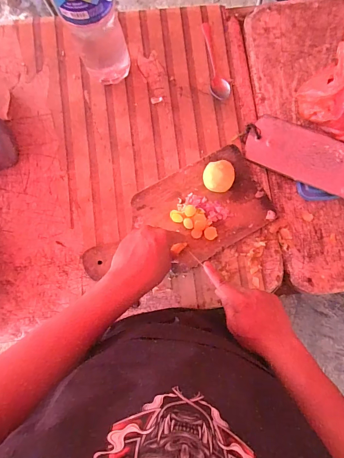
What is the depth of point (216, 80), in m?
0.60
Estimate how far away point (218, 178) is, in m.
0.53
